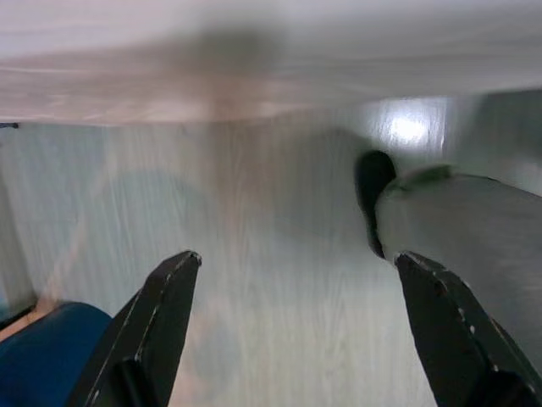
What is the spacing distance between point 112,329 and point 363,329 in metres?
0.628

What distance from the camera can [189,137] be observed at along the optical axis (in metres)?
0.593

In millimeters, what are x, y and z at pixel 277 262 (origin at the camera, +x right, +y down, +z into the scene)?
(1, 107, 626)

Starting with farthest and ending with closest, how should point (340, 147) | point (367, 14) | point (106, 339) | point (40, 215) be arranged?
point (40, 215) → point (340, 147) → point (367, 14) → point (106, 339)

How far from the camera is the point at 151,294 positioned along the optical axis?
0.261 ft

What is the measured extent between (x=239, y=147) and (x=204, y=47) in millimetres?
412

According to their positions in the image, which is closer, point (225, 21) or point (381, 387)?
point (225, 21)

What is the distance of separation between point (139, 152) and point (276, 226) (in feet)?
0.919

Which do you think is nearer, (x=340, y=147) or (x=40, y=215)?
(x=340, y=147)

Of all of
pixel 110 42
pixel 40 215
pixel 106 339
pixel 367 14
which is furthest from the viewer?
pixel 40 215

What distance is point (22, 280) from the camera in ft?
2.331

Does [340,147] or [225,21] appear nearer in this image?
[225,21]

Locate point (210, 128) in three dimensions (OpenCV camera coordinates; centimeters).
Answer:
(-11.4, -12.9, 58.5)

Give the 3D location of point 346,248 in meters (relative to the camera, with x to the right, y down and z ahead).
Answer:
(0.124, 0.080, 0.611)

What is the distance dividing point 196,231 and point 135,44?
1.558ft

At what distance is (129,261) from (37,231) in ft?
0.664

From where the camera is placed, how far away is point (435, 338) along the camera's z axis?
85mm

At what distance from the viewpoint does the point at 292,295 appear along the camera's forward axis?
63.5 centimetres

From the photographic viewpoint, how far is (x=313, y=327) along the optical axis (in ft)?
2.109

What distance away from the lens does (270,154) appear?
59.0 cm

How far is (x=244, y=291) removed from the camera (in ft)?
2.110

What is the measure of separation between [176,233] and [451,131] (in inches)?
20.02

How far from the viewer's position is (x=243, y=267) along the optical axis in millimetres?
634
